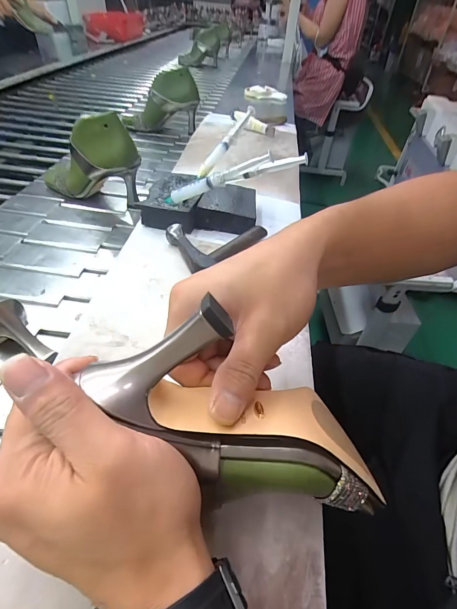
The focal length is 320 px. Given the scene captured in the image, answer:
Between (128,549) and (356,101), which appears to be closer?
(128,549)

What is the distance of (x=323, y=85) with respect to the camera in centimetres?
206.3

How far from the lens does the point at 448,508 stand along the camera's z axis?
0.310 m

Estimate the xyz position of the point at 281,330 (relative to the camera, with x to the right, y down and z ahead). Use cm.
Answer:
(3.1, 1.6, 19.0)

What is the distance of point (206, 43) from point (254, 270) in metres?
2.037

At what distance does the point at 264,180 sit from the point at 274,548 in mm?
560

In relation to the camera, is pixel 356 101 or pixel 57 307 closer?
pixel 57 307

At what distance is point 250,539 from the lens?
0.214 m

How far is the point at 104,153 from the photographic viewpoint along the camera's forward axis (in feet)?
1.913

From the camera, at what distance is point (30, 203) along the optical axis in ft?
2.076

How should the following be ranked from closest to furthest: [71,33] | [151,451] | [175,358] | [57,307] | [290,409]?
[151,451] → [175,358] → [290,409] → [57,307] → [71,33]

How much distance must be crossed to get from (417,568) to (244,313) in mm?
360

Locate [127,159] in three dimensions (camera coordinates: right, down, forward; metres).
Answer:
(-0.174, -0.248, 0.582)

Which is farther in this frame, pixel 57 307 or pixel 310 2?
pixel 310 2

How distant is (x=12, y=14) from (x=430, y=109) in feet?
6.208

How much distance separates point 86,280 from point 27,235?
16.2 cm

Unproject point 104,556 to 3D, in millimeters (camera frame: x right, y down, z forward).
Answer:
(-50, 103, 126)

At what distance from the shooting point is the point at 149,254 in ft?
1.553

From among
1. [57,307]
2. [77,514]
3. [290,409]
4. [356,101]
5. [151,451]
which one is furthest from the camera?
[356,101]

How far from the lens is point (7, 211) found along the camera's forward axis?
605mm

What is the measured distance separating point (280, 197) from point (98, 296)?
362 millimetres

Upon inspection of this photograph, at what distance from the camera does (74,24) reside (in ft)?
6.346

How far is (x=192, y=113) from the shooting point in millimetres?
926
